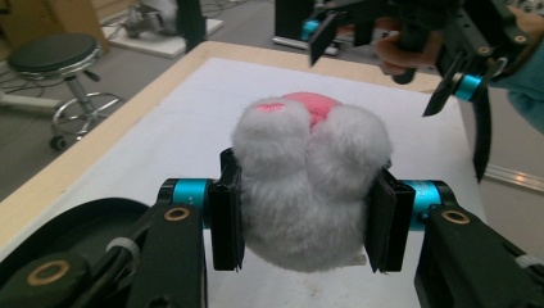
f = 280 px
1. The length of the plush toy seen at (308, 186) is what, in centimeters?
6.2
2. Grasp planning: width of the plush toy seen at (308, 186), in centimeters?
4.1
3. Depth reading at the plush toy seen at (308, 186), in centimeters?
8.3
